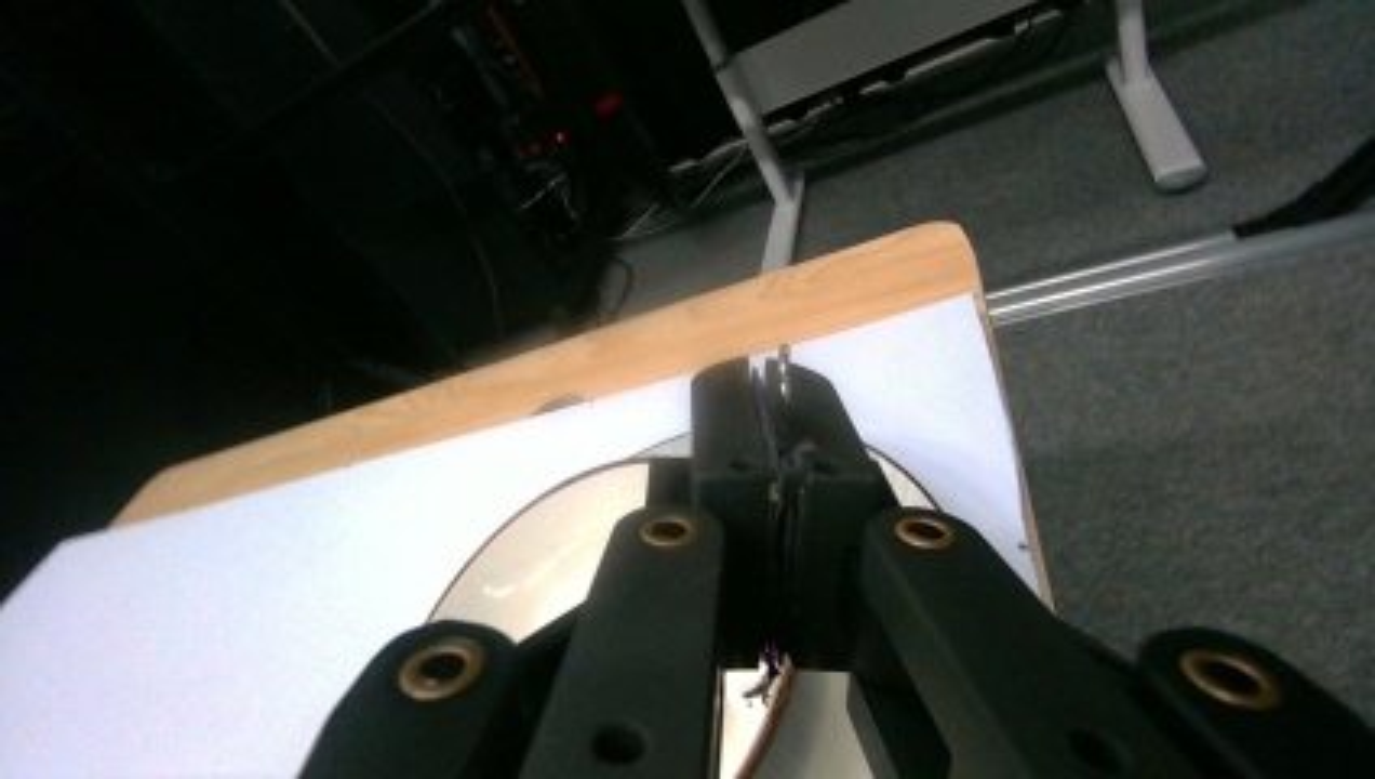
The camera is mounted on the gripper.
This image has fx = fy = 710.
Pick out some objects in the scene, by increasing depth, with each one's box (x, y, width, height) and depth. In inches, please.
white plate: [431, 435, 503, 341], 8.3 in
white paper sheet: [0, 299, 1038, 477], 15.8 in
white metal desk frame: [684, 0, 522, 273], 58.6 in

